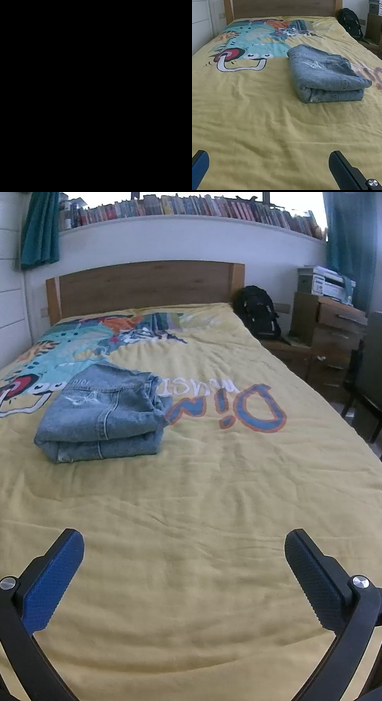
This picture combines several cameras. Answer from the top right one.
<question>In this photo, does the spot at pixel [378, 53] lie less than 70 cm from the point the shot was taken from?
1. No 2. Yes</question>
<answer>1</answer>
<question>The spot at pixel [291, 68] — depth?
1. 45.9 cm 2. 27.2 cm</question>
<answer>1</answer>
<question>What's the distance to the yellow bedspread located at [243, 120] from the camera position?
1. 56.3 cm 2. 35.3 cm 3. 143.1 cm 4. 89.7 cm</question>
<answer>2</answer>
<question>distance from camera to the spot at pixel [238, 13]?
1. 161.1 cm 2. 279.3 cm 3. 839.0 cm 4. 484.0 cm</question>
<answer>1</answer>
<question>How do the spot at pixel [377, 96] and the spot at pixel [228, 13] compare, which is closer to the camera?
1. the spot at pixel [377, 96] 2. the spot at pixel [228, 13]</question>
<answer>1</answer>
